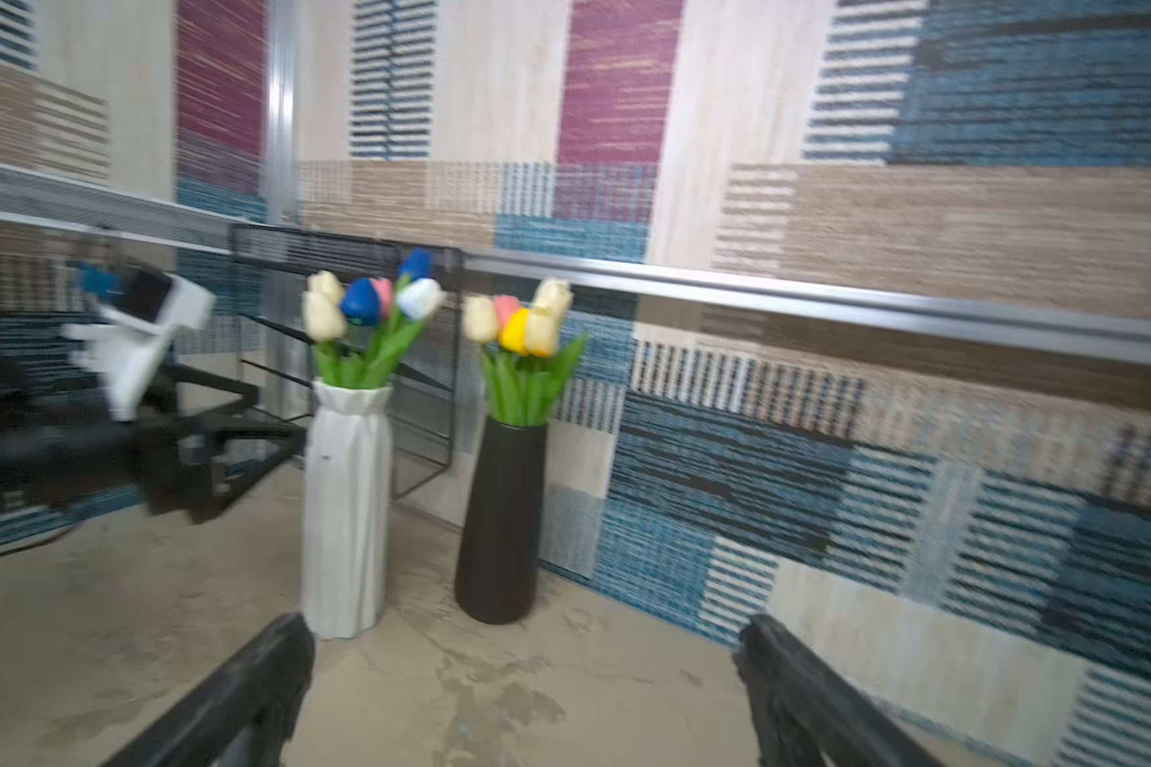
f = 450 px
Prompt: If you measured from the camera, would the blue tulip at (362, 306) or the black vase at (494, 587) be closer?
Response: The blue tulip.

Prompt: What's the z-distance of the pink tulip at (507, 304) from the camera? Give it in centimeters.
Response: 46.2 cm.

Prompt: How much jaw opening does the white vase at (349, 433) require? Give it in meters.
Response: 0.077 m.

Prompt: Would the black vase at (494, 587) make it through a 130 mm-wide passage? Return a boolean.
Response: True

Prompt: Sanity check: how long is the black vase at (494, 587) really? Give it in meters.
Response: 0.210 m.

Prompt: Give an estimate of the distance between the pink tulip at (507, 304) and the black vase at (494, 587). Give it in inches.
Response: 11.3 in.

